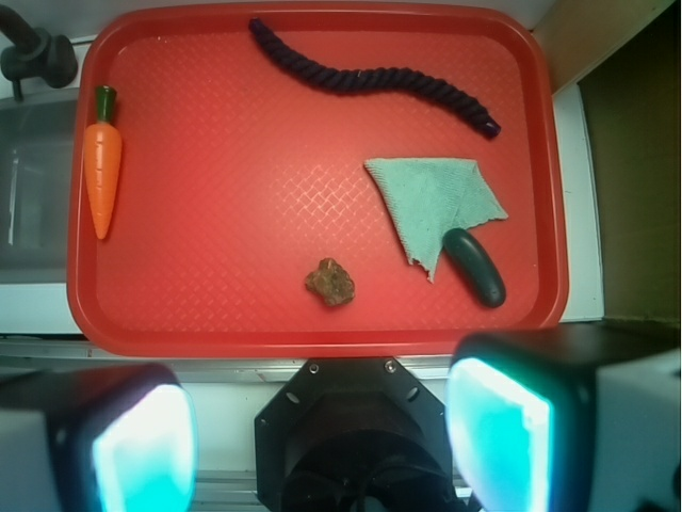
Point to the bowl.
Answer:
I don't see the bowl anywhere in the frame.
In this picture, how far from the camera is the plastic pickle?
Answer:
~275mm
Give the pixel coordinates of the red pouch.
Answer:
I'd need a view that shows the red pouch, and this one doesn't.
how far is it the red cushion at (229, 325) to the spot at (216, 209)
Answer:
This photo doesn't show any red cushion.
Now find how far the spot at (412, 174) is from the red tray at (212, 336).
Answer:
~211mm
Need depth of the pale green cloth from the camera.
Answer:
~288mm
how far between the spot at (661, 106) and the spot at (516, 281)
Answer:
~174mm
